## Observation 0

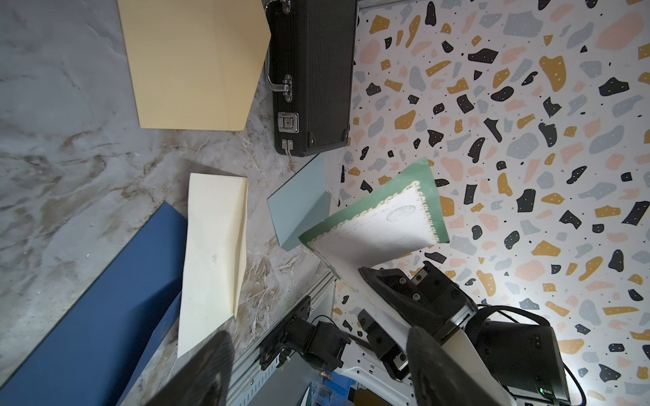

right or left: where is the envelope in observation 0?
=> left
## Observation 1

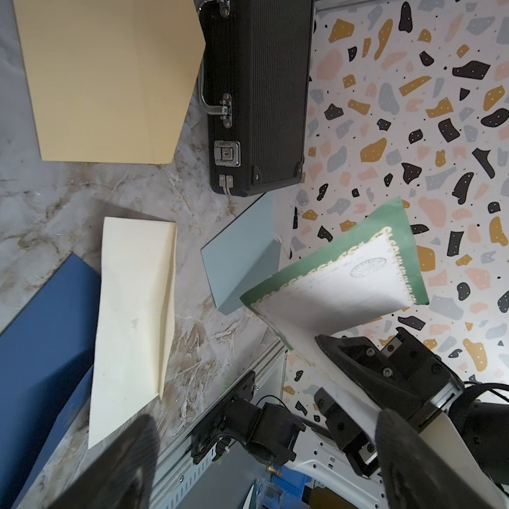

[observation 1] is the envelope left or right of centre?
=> left
